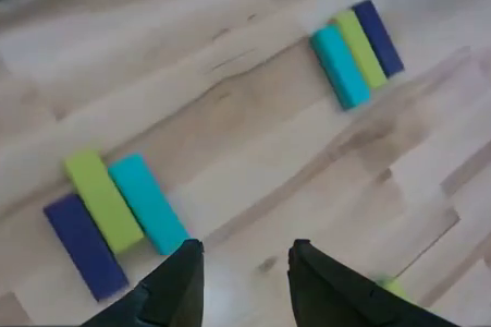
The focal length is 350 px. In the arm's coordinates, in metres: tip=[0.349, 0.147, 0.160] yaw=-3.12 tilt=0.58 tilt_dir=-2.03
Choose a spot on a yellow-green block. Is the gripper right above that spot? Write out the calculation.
Yellow-green block: at (99, 194)
Going straight down, the gripper lands at: (166, 252)
Gap right in the image ≈ -0.050 m
Gap up in the image ≈ 0.040 m
Image right, in the arm's axes = (cos(yaw), sin(yaw)) = (cos(-3.12), sin(-3.12)) = (-1.000, -0.022)
Image up, in the arm's axes = (-sin(yaw), cos(yaw)) = (0.022, -1.000)
Move = gap right * image right + gap up * image up = -0.050 * (-1.000, -0.022) + 0.040 * (0.022, -1.000) = (0.051, -0.039) m
Goal = tip + move = (0.349, 0.147) + (0.051, -0.039) = (0.400, 0.108) m
Length of the move = sqrt(0.051^2 + (-0.039)^2) = 0.064 m
Lined up (within 0.02 m)? 0.064 >= 0.02, so no
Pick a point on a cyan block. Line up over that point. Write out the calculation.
Cyan block: at (332, 49)
Going straight down, the gripper lands at: (166, 252)
Gap right in the image ≈ 0.142 m
Gap up in the image ≈ 0.178 m
Image right, in the arm's axes = (cos(yaw), sin(yaw)) = (cos(-3.12), sin(-3.12)) = (-1.000, -0.022)
Image up, in the arm's axes = (-sin(yaw), cos(yaw)) = (0.022, -1.000)
Move = gap right * image right + gap up * image up = 0.142 * (-1.000, -0.022) + 0.178 * (0.022, -1.000) = (-0.138, -0.181) m
Goal = tip + move = (0.349, 0.147) + (-0.138, -0.181) = (0.211, -0.034) m
Length of the move = sqrt((-0.138)^2 + (-0.181)^2) = 0.228 m
Lined up before moving (within 0.02 m)? 0.228 >= 0.02, so no
